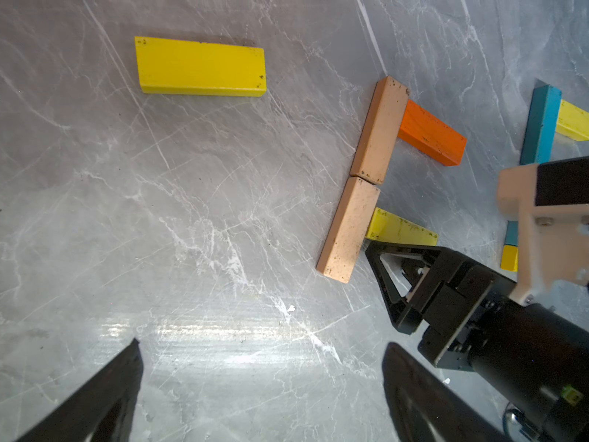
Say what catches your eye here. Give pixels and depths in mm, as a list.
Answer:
- spare yellow block (199, 67): 166 mm

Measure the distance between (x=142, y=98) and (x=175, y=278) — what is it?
0.127 metres

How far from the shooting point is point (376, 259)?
23.8 cm

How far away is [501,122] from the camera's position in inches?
12.97

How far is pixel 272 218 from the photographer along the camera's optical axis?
8.46 inches

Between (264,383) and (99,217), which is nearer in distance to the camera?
(99,217)

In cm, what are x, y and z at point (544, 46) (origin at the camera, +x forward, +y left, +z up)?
(34.8, -30.8, 20.4)

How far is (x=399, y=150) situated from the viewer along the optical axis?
26.7 cm

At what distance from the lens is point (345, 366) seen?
266 millimetres

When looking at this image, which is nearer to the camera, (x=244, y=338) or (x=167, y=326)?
(x=167, y=326)

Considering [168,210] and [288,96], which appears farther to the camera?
[288,96]

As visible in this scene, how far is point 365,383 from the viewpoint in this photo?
281 millimetres

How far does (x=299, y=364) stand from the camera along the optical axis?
242 mm

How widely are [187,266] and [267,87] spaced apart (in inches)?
5.98

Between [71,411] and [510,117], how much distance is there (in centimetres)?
45.1

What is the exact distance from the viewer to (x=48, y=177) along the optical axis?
14.4 centimetres

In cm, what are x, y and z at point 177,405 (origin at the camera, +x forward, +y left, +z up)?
(19.5, 9.7, -14.3)

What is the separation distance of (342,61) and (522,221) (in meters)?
0.179
